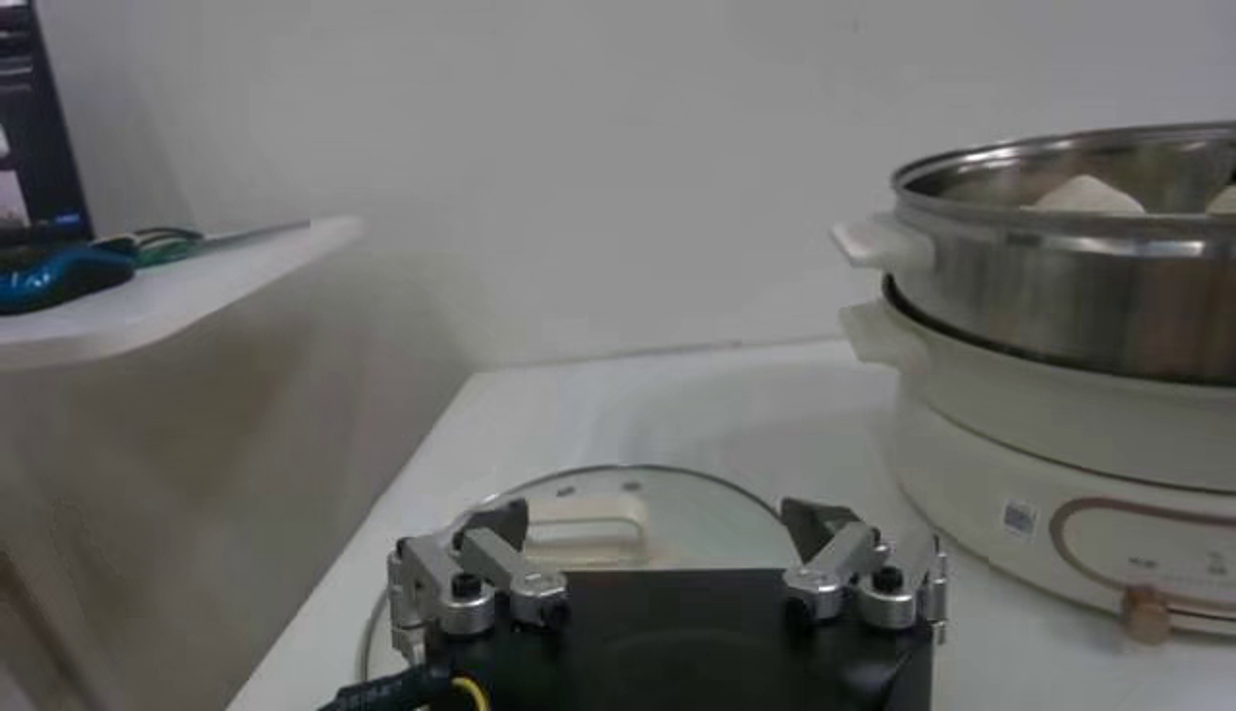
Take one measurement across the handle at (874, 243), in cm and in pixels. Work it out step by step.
Physical size ≈ 5.6 cm
Endpoints: (837, 243), (933, 243)
Size in the image = 933 - 837 = 96 px
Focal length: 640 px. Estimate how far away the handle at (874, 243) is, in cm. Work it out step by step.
Distance from the camera = focal length · physical size / size in the image = 640 · 5.6 / 96 = 37.3 cm
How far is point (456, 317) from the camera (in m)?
0.773
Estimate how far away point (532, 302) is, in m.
0.755
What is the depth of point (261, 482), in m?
0.896
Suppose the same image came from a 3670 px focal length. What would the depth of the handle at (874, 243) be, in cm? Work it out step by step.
Distance from the camera = focal length · physical size / size in the image = 3670 · 5.6 / 96 = 214.1 cm
